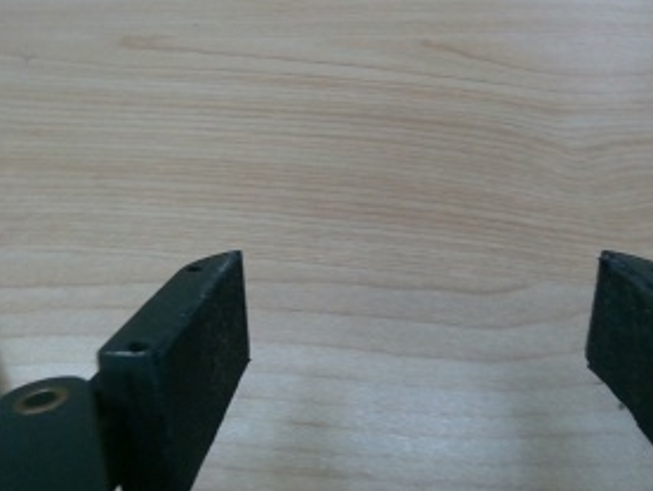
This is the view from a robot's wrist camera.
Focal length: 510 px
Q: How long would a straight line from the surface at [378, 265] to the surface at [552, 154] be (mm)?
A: approx. 66 mm
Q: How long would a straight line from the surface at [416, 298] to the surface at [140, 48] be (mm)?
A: approx. 146 mm
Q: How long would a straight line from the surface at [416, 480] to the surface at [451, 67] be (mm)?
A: approx. 133 mm
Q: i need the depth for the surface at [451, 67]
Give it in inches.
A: approx. 6.9 in
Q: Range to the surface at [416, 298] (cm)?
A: approx. 13.6 cm
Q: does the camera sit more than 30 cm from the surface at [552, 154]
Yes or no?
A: no
